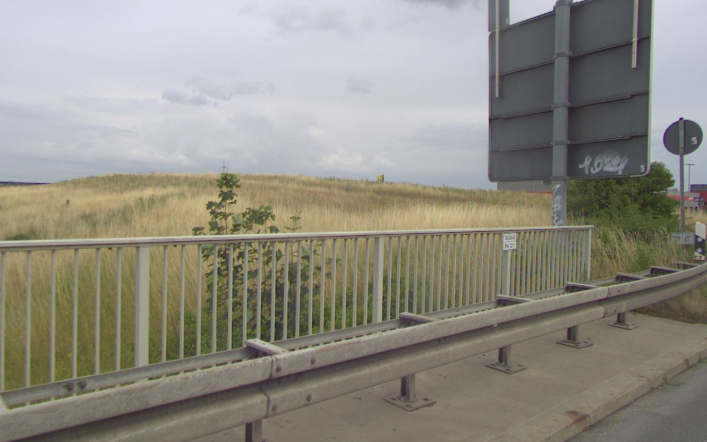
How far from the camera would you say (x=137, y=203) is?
27972 mm

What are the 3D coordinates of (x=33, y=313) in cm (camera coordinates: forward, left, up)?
(1321, 836, -232)

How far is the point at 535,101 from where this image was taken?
39.5 feet

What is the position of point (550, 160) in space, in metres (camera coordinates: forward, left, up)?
(11.77, -4.23, 1.27)

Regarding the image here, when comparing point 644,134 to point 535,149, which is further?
point 535,149

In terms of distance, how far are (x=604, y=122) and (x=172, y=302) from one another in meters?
9.54

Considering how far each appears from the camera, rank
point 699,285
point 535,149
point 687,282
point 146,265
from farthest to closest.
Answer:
point 535,149 > point 699,285 > point 687,282 > point 146,265

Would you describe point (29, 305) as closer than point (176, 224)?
Yes

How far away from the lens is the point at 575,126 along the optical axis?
1132 centimetres

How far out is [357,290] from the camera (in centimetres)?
930

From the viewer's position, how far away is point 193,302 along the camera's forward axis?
1114cm

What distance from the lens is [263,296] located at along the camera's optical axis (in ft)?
35.2

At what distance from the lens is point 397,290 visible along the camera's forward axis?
24.4ft

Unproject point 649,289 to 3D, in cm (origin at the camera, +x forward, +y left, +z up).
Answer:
(618, -329, -73)

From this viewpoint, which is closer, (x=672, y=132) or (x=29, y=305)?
(x=672, y=132)

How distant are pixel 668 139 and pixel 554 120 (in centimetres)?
238

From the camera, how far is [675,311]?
7.30 meters

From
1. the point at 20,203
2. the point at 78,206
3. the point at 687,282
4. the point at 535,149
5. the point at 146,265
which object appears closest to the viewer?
the point at 146,265

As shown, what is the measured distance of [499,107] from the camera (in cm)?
1288

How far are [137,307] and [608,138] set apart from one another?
33.5ft

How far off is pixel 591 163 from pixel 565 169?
496 millimetres

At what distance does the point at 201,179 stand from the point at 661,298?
4593 cm

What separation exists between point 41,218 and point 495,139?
24.1m
